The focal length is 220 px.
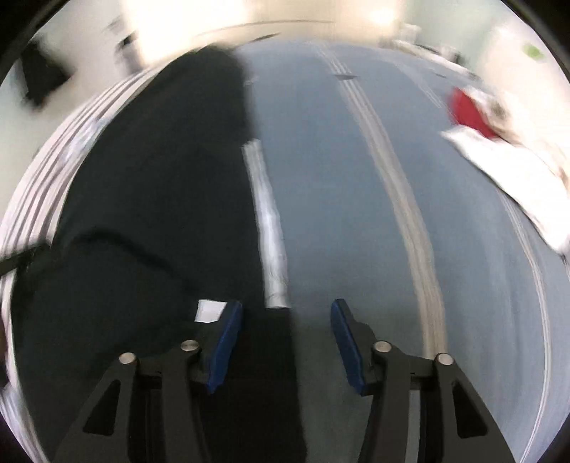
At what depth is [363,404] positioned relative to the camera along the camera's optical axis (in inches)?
3.62

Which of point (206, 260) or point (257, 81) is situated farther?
point (257, 81)

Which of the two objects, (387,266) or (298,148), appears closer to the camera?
(387,266)

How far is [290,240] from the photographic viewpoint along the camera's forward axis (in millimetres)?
133

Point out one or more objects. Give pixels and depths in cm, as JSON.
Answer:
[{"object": "white label", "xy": [210, 311], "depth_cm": 11.7}, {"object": "pale strip", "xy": [269, 228], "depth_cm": 13.7}, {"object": "black garment", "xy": [160, 177], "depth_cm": 15.7}]

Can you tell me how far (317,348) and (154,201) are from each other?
0.15m

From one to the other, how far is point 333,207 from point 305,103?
0.460 feet

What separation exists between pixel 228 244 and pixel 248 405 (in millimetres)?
98

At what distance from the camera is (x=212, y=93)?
214mm

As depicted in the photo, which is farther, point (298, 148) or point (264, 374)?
point (298, 148)

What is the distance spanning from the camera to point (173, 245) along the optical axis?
133 millimetres

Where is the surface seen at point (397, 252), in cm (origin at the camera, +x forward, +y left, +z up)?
(12.5, -6.9, -0.6)

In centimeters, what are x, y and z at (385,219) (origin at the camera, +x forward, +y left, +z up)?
(13.6, -6.5, 1.6)

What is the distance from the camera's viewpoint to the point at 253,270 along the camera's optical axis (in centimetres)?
12.6

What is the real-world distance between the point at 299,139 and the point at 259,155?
1.48 inches

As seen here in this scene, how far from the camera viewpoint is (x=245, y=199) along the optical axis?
146mm

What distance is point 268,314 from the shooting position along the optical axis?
0.12 meters

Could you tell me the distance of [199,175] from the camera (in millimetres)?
156
